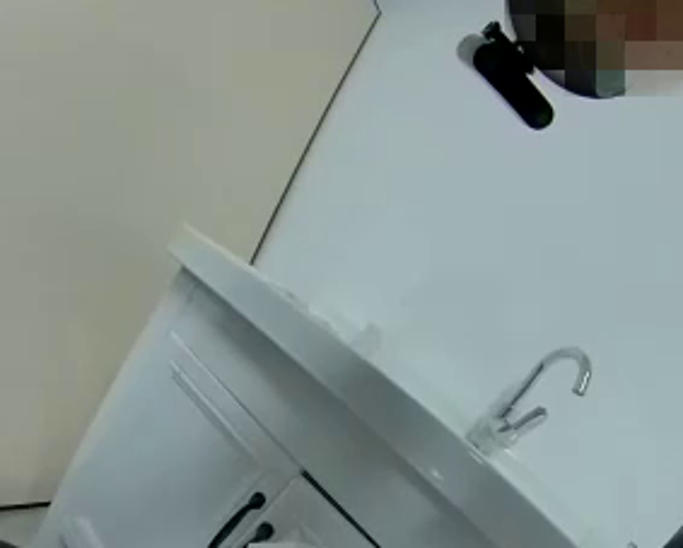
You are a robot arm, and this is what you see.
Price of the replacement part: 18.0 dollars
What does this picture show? It shows a tilted view of a bathroom-like corner with a white vanity cabinet, a shiny faucet, pale walls, and a black fixture near a partly pixelated dark-edged object.
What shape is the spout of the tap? The spout is curved like a hook.
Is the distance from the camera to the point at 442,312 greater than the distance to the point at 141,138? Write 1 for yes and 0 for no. 1
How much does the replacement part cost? The replacement part costs 18.0 dollars.
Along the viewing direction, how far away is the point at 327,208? 1.042 m
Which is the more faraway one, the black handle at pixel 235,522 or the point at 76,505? the point at 76,505
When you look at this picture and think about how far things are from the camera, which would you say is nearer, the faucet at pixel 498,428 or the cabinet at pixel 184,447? the cabinet
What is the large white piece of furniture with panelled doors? It is a cabinet.
